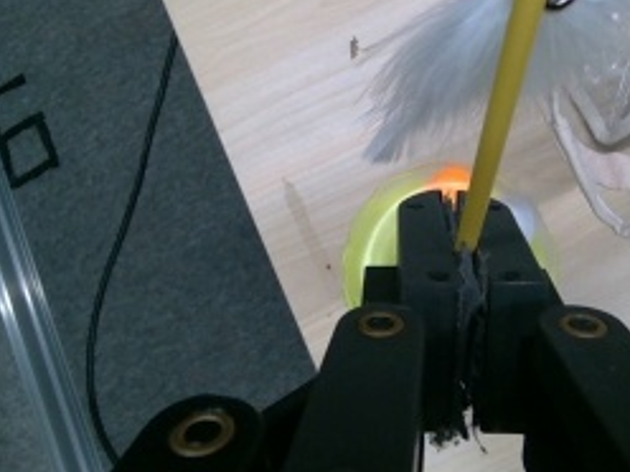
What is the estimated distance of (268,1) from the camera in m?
0.396

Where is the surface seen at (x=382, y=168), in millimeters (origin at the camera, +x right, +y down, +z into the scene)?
(46, -46, 370)

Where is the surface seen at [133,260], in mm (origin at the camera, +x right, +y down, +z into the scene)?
(-340, 44, 1122)

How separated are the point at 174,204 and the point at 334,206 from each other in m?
0.782

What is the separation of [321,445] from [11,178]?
1285 millimetres

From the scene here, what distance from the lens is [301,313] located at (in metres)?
0.380

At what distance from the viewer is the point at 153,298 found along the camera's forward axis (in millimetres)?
1110

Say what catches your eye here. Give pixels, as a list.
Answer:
- yellow wand (514, 72)

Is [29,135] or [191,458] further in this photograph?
[29,135]

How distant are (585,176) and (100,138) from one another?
1076 millimetres

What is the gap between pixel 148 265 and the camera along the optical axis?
43.88 inches

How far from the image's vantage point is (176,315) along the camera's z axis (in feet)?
3.603

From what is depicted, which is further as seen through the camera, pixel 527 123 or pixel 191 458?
pixel 527 123

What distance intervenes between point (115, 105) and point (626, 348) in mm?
1193

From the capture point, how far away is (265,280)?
3.468 feet

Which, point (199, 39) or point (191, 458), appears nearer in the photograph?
point (191, 458)

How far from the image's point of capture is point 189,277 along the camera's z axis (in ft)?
3.591

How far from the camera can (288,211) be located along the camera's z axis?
15.15 inches
